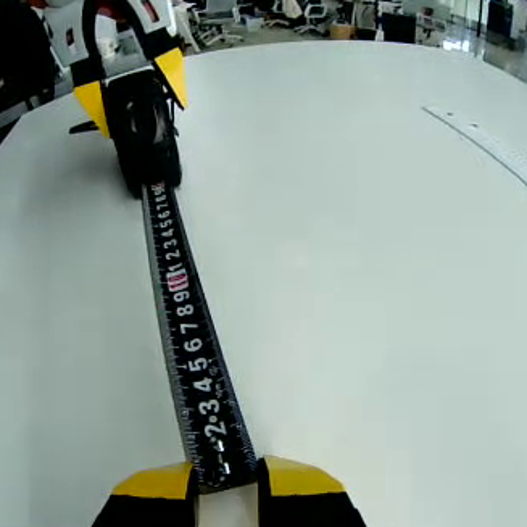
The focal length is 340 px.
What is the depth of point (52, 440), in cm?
14.3
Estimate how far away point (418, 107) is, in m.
0.31
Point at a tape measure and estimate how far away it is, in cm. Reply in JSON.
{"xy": [216, 442], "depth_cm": 11.6}
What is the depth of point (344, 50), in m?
0.50
